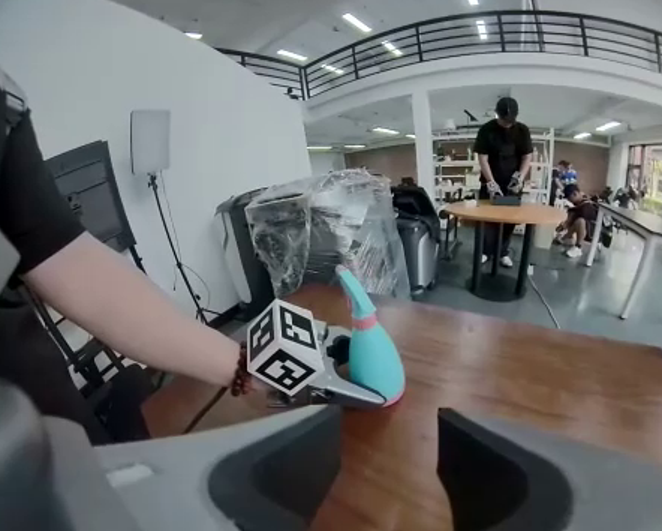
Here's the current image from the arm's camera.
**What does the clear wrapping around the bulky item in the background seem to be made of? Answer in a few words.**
Thin plastic film

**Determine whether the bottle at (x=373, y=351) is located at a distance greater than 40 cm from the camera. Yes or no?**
no

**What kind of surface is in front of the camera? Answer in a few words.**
A brown wooden tabletop

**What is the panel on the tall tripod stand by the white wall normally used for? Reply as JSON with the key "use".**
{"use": "lighting a scene"}

